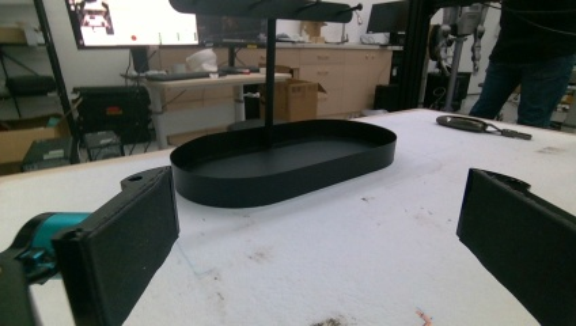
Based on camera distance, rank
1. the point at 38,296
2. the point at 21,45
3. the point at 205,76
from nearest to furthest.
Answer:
the point at 38,296, the point at 205,76, the point at 21,45

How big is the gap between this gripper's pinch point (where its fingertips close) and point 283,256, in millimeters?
116

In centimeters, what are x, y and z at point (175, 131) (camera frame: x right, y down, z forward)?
(-72.7, -20.8, 190.6)

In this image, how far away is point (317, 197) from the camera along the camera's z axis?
0.29 metres

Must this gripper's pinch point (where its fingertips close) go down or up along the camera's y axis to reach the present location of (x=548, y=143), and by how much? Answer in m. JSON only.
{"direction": "up", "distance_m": 0.040}

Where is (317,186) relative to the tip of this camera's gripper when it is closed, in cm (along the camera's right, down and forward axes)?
(2.0, 1.7, 19.3)

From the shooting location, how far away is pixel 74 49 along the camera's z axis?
2.45m

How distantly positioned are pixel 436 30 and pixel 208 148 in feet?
10.96

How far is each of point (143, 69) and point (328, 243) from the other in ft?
5.77

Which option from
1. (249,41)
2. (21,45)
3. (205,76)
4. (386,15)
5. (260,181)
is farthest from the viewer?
(386,15)

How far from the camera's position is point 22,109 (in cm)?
240.4

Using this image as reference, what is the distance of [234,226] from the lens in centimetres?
24.7

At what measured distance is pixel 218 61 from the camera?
2054 millimetres

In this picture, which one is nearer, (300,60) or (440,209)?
(440,209)

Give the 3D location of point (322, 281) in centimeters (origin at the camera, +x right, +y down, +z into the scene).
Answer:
(2.2, 7.6, 18.8)

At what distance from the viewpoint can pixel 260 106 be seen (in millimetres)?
2453

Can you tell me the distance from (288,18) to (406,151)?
248 mm

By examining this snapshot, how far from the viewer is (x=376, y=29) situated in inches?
126.19

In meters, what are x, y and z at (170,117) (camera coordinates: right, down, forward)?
(-0.746, -0.289, 1.863)

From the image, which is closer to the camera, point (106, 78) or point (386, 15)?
point (106, 78)

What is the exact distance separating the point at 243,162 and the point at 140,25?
1482mm

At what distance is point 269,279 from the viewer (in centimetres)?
19.0

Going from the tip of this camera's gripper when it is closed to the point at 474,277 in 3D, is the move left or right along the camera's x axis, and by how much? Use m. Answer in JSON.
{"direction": "right", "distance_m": 0.113}

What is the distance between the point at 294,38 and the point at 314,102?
87.8cm

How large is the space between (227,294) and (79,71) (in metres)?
3.05

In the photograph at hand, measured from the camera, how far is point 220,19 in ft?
5.94

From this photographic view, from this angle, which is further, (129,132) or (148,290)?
(129,132)
